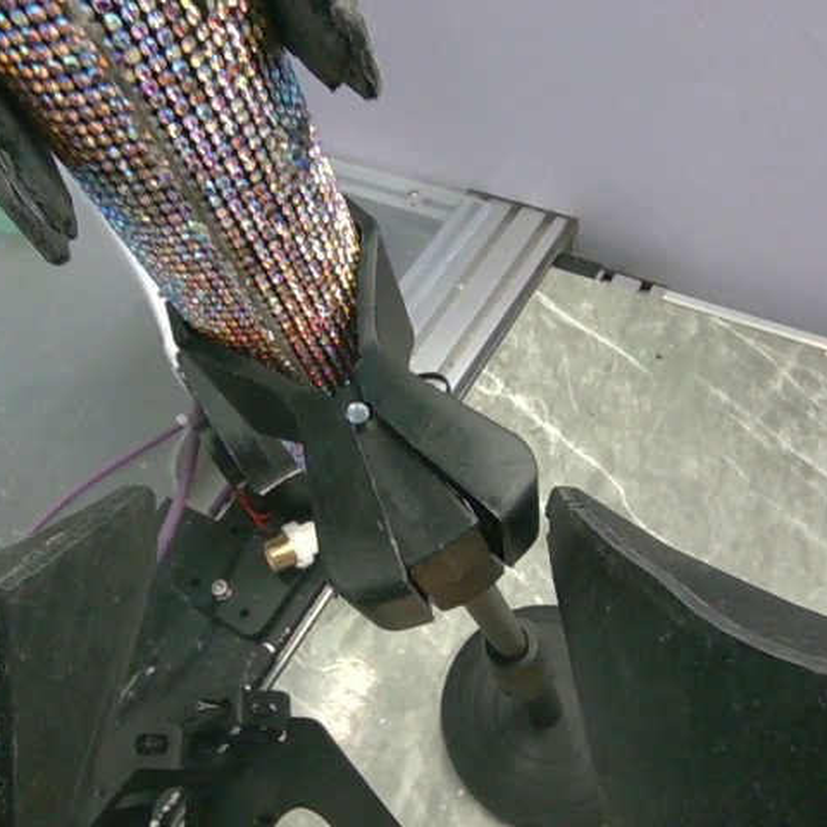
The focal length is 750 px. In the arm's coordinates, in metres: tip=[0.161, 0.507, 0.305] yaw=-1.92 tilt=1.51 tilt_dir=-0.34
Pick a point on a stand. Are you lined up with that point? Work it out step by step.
Stand: pixel (391, 491)
Spot straight below the gripper: (348, 503)
Error right in the image ≈ 0.012 m
Error up in the image ≈ -0.009 m
Image right, in the arm's axes = (cos(yaw), sin(yaw)) = (cos(-1.92), sin(-1.92)) = (-0.342, -0.940)
Image up, in the arm's axes = (-sin(yaw), cos(yaw)) = (0.940, -0.342)
Move = error right × image right + error up × image up = 0.012 × (-0.342, -0.940) + (-0.009) × (0.940, -0.342) = (-0.013, -0.008) m
New position = tip + move = (0.161, 0.507) + (-0.013, -0.008) = (0.148, 0.499) m
Distance to move = √((-0.013)² + (-0.008)²) = 0.015 m
Lined up (within 0.02 m)? 0.015 < 0.02, so yes
